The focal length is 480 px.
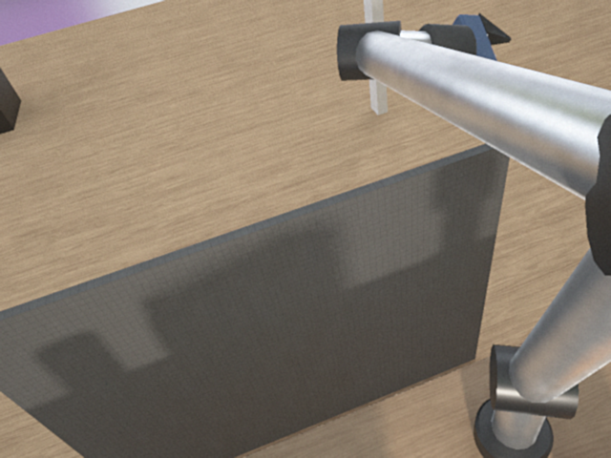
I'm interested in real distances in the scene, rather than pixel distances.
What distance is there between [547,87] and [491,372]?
36.0 cm

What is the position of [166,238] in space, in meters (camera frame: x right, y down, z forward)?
(-0.554, 0.036, 1.901)

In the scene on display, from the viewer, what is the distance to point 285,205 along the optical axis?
1927mm

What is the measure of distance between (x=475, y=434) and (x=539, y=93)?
18.66 inches

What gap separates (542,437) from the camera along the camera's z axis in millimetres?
563

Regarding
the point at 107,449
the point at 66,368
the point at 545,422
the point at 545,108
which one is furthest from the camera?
the point at 107,449

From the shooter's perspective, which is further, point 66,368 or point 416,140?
point 416,140

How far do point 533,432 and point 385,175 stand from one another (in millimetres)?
1510

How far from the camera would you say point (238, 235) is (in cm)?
77.1

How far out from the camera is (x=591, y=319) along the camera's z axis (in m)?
0.27

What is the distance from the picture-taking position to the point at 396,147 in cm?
208.9

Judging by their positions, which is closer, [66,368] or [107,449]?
[66,368]

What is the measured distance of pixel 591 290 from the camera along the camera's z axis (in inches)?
9.82

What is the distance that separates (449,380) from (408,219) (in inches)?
12.07

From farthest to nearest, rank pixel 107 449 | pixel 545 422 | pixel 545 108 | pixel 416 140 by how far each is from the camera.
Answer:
pixel 416 140 > pixel 107 449 > pixel 545 422 > pixel 545 108

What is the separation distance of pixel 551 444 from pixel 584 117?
1.579ft

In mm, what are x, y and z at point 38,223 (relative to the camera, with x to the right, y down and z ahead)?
(-1177, -23, 2103)

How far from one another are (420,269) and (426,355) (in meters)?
0.35

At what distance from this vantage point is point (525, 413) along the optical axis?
48.5cm

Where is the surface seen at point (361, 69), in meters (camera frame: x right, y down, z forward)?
(0.066, -0.190, 0.565)

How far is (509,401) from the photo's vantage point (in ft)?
1.55

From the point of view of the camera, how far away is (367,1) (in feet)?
6.45
